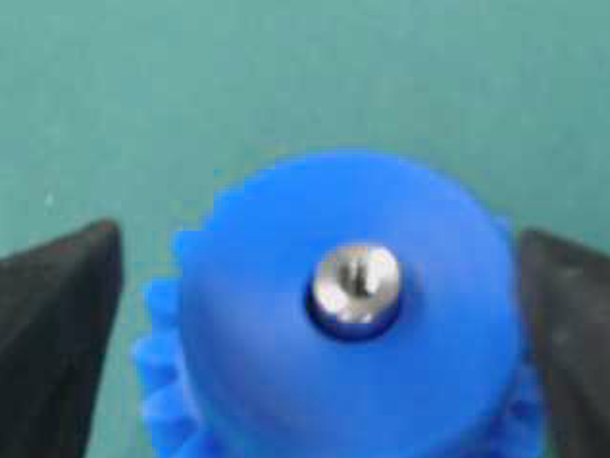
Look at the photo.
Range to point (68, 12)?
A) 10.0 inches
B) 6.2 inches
A
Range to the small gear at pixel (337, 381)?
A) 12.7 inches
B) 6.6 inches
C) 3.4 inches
B
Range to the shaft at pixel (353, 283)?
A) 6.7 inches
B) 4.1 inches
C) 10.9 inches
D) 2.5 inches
A
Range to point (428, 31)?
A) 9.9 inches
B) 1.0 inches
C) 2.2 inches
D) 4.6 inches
A
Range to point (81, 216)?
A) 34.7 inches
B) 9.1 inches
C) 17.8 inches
B
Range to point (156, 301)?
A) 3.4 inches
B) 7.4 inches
B
